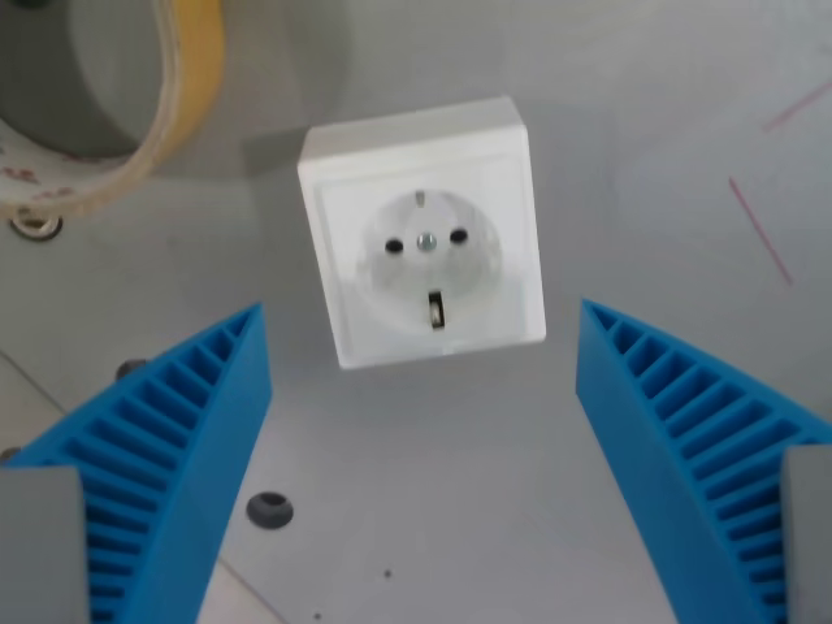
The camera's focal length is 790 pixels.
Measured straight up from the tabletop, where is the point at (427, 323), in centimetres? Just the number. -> 4.7
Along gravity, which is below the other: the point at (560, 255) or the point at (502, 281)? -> point at (560, 255)
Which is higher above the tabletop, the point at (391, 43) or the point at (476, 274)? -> point at (476, 274)
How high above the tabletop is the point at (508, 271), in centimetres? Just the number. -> 5.0
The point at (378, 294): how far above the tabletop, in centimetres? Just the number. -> 4.4
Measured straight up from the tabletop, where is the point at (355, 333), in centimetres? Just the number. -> 4.9
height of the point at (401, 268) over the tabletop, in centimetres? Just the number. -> 3.4
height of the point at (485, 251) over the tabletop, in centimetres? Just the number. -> 4.3
